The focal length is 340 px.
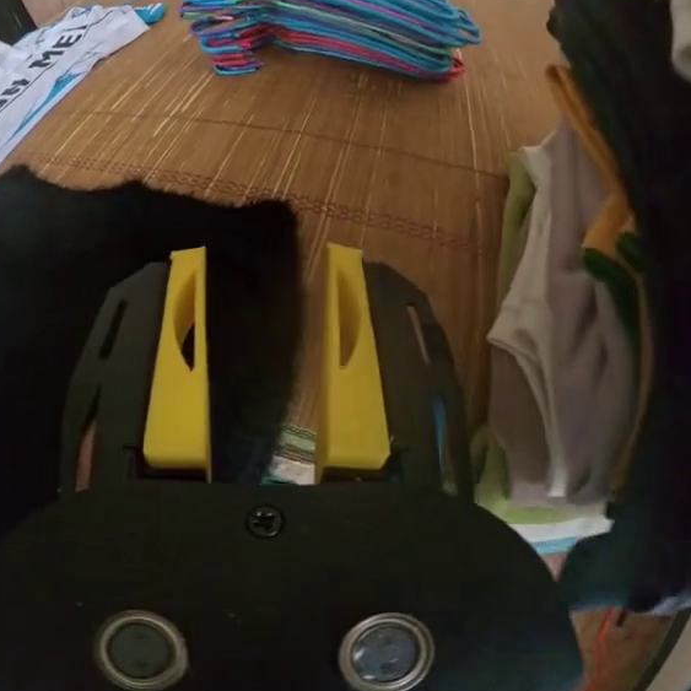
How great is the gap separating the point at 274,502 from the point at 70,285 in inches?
9.48

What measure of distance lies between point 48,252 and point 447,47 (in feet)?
1.401

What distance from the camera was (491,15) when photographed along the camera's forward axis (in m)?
0.454

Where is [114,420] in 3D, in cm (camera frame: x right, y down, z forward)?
(-4.6, 1.8, 6.1)

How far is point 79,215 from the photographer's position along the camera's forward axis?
209 millimetres

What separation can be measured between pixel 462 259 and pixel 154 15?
2.356 ft

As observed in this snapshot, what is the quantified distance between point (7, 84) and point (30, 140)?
1.116ft

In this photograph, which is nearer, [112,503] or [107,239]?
[112,503]

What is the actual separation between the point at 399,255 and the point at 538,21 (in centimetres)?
73.0

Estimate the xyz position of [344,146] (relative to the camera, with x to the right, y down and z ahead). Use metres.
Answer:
(0.006, -0.193, 0.303)

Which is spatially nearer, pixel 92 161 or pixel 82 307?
pixel 82 307

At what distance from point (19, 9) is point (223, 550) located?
144.24 inches

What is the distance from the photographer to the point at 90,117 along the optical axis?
297mm

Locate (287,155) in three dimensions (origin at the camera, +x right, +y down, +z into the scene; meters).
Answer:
(-0.051, -0.182, 0.294)

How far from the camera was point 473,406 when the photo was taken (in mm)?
243

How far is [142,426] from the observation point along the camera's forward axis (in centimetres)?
6.3

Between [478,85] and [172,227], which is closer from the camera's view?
[172,227]

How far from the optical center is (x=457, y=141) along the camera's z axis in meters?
0.320

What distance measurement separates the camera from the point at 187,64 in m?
0.339

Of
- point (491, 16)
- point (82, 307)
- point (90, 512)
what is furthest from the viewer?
point (491, 16)

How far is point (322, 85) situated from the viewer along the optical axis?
13.15 inches

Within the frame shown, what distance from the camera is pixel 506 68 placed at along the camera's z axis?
0.383 meters

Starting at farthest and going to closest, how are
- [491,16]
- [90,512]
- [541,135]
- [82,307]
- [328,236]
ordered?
1. [491,16]
2. [541,135]
3. [328,236]
4. [82,307]
5. [90,512]
